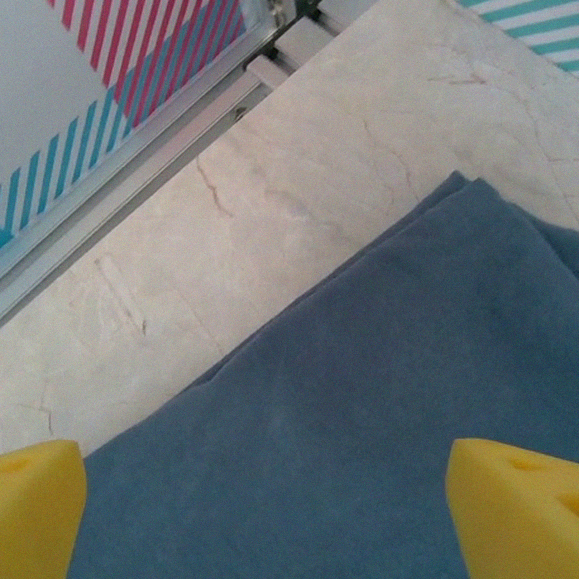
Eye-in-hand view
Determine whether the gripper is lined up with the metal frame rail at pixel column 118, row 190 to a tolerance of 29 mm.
No.

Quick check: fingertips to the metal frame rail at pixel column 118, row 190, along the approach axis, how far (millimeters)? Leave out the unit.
164

